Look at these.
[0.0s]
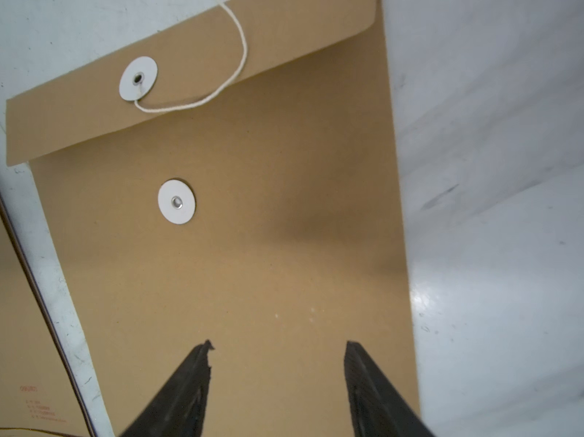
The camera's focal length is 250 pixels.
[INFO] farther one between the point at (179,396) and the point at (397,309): point at (397,309)
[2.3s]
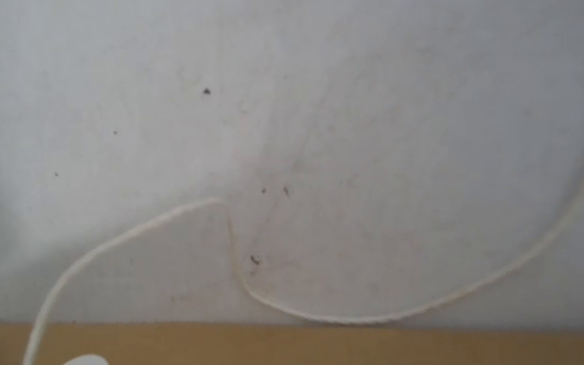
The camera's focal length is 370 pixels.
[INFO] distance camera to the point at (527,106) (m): 0.075
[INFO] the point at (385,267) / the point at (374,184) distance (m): 0.017
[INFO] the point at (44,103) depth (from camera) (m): 0.090
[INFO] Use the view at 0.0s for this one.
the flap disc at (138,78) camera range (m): 0.132
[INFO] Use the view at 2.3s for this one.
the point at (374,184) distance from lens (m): 0.082
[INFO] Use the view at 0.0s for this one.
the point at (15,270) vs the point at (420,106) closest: point at (420,106)
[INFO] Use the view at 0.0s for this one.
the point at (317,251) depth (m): 0.136
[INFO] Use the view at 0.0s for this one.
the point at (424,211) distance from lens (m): 0.121
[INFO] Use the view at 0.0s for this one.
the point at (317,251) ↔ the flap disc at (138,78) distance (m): 0.134
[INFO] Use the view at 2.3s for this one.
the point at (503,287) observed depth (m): 0.082
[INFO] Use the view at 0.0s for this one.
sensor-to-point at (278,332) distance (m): 0.150
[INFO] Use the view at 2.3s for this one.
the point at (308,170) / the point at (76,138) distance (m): 0.063
